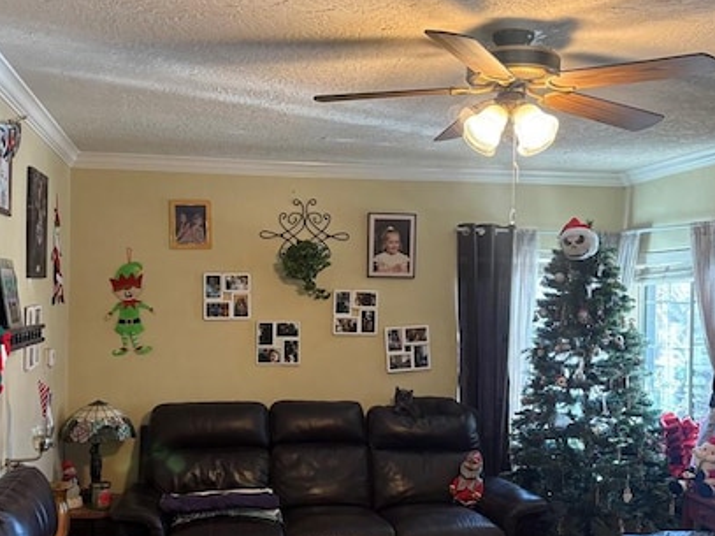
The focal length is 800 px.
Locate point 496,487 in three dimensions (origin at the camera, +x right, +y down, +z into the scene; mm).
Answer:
(845, 1341, 4853)

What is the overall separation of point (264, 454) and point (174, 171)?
6.44ft

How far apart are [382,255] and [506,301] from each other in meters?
0.92

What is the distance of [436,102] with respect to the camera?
374 cm

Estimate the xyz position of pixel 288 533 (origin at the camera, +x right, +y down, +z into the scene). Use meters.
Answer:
(-0.38, 1.45, 4.32)

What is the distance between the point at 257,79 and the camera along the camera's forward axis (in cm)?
338

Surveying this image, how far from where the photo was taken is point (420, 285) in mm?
5658

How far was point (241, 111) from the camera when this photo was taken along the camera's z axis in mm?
3947

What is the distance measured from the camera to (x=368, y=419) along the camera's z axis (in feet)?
17.2

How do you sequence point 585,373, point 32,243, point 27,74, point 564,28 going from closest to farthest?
point 564,28 < point 27,74 < point 32,243 < point 585,373

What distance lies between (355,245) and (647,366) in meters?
2.18

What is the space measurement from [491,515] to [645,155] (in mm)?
2438

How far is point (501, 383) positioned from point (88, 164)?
10.3 ft

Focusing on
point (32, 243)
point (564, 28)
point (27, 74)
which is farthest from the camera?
point (32, 243)

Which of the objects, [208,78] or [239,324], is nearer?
[208,78]

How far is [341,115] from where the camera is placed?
4.05 metres

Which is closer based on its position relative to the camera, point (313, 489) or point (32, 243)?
point (32, 243)

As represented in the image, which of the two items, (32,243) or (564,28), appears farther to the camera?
(32,243)

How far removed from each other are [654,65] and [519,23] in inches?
19.1

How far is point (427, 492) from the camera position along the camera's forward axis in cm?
495

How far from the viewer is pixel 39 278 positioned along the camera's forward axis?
4152 mm

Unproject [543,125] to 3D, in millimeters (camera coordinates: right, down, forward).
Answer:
(615, -470, 2677)

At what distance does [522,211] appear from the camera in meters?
5.83
